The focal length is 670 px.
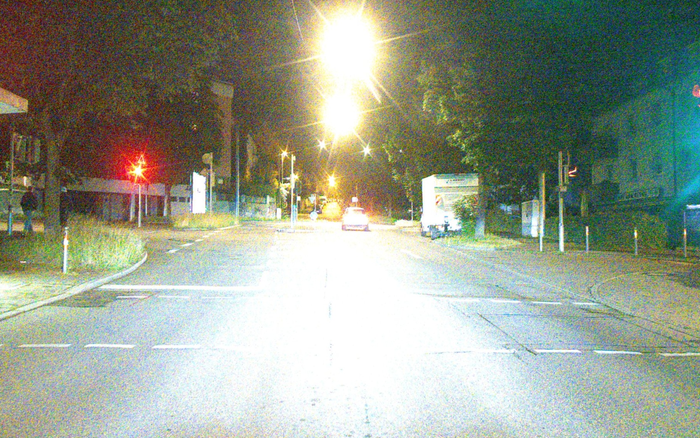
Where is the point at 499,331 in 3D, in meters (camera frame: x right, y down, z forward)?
(1.90, 1.36, 8.58)

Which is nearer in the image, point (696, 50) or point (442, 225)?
point (442, 225)

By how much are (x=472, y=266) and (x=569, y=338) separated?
10056 mm

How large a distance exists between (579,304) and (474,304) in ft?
5.92

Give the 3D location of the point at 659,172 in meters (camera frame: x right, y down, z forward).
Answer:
(18.02, -2.60, 39.12)

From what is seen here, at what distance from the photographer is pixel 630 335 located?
856cm

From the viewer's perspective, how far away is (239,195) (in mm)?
68541

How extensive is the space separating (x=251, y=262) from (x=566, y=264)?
28.2 ft

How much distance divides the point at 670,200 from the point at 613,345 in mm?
32314

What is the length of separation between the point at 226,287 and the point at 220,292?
443mm

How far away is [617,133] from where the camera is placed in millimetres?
44281

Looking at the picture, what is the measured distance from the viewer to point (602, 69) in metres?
27.0

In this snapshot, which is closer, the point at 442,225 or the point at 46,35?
the point at 46,35

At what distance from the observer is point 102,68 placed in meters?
17.7

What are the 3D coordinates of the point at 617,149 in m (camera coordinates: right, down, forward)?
(17.51, -4.33, 43.89)

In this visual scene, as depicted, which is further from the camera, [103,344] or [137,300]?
[137,300]

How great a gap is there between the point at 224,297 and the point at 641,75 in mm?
41418

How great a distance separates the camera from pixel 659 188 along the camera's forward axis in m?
38.0

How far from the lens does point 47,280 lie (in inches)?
493

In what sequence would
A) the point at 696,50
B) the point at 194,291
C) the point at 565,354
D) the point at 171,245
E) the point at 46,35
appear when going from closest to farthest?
1. the point at 565,354
2. the point at 194,291
3. the point at 46,35
4. the point at 171,245
5. the point at 696,50

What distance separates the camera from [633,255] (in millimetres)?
21731

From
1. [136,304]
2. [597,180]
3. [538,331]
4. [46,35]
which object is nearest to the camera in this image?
[538,331]

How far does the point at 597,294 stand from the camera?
40.8ft
